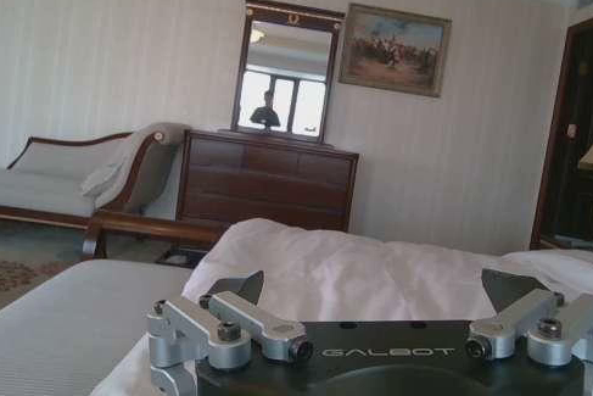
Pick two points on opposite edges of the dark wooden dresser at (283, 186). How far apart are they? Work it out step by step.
True size ≈ 113.0 cm
Endpoints: (182, 175), (351, 194)
Apparent size = sqrt((351 - 182)^2 + (194 - 175)^2) = 170 px
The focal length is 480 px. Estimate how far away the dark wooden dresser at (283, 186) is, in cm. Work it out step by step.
Depth = focal length * true size / apparent size = 480 * 113.0 / 170 = 319.1 cm
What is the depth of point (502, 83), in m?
3.843
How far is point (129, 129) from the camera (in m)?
3.573
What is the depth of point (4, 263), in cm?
262.0
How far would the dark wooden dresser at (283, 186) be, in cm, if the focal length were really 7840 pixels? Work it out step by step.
Depth = focal length * true size / apparent size = 7840 * 113.0 / 170 = 5211.3 cm
